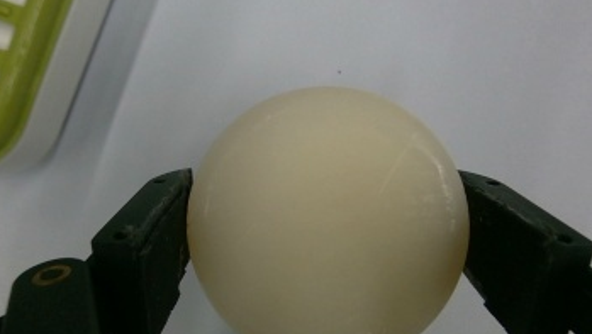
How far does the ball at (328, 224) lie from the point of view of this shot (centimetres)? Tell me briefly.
The z-distance from the camera to the ball at (328, 224) is 7.5 centimetres.
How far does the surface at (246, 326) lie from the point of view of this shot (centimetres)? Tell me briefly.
The z-distance from the camera to the surface at (246, 326) is 7.8 centimetres.
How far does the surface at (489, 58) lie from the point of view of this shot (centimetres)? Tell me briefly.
The z-distance from the camera to the surface at (489, 58) is 15.2 centimetres.
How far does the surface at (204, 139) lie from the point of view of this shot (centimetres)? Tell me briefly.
The z-distance from the camera to the surface at (204, 139) is 14.4 centimetres.
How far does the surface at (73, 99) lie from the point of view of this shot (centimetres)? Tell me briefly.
The z-distance from the camera to the surface at (73, 99) is 14.0 centimetres.
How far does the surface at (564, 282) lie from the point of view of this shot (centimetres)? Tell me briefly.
The z-distance from the camera to the surface at (564, 282) is 6.7 centimetres.
